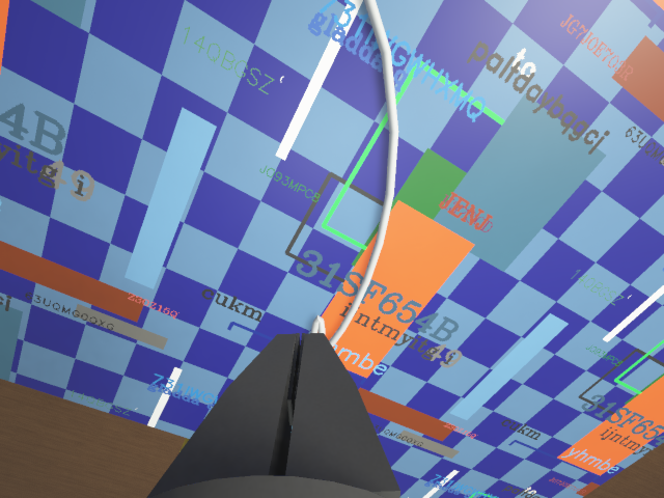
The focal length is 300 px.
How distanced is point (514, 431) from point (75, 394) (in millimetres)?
507

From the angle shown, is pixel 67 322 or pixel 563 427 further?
pixel 563 427

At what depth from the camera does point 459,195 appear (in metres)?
0.248

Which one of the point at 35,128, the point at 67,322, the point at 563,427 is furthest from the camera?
the point at 563,427

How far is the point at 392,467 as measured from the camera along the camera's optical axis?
0.388 meters

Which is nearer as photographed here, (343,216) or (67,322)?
(343,216)

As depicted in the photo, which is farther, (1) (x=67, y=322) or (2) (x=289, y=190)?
(1) (x=67, y=322)

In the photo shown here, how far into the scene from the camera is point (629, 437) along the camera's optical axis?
0.375 m

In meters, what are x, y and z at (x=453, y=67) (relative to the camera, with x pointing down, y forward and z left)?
(-0.128, 0.211, -0.086)

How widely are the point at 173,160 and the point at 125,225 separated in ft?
0.242

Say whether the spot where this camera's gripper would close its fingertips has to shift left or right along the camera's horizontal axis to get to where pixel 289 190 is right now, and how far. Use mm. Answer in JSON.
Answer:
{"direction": "left", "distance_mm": 23}

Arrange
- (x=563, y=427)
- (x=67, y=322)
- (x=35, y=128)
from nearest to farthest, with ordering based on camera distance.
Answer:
(x=35, y=128)
(x=67, y=322)
(x=563, y=427)

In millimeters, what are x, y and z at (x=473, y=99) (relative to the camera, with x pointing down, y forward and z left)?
(-110, 219, -104)

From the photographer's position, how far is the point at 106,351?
0.303 meters

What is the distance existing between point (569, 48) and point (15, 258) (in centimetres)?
46.8

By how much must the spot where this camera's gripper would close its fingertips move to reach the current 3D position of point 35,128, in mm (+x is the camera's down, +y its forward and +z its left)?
(-122, 117, 207)

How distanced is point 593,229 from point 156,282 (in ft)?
1.289

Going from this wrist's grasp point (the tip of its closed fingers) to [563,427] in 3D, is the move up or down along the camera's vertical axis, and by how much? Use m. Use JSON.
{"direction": "down", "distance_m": 0.185}

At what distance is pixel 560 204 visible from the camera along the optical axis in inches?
9.96

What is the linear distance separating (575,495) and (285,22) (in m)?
0.661

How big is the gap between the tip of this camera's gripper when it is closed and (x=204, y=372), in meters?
0.266

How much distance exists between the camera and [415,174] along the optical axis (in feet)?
0.788

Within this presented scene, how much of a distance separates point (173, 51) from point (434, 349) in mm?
338

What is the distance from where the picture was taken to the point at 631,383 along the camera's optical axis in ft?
1.109

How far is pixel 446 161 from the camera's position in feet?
0.776

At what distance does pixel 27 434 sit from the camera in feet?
5.196

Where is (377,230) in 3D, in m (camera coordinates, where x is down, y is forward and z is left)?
(-0.016, 0.258, -0.039)
